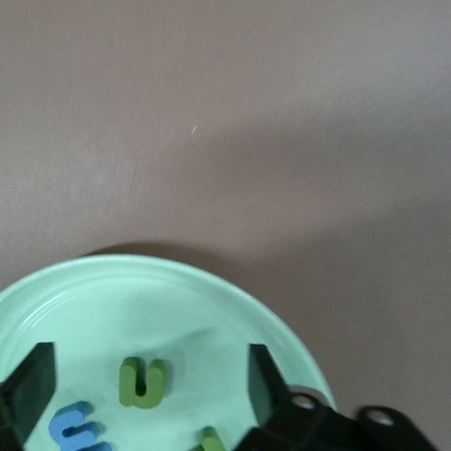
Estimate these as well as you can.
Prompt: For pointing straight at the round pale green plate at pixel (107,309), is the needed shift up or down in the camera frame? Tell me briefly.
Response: Up, in its own frame.

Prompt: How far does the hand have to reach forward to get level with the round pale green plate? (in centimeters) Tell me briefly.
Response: 2.9 centimeters along the approach axis.

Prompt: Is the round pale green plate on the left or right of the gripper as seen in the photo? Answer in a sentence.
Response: I'd say left.

